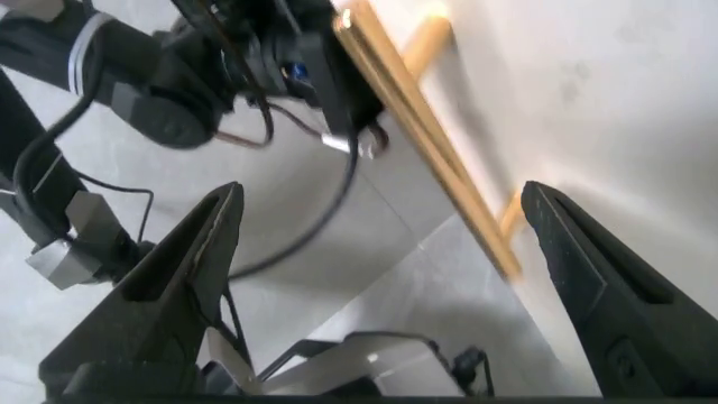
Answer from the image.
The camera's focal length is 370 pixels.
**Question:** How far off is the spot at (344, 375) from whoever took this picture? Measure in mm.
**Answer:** Looks like 604 mm.

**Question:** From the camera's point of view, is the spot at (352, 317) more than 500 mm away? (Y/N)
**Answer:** Y

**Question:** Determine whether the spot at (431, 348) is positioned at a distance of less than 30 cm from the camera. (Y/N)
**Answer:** N

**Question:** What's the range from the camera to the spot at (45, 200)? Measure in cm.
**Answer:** It's about 41.1 cm away.

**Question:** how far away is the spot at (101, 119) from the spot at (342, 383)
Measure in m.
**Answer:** Straight line: 0.579 m.

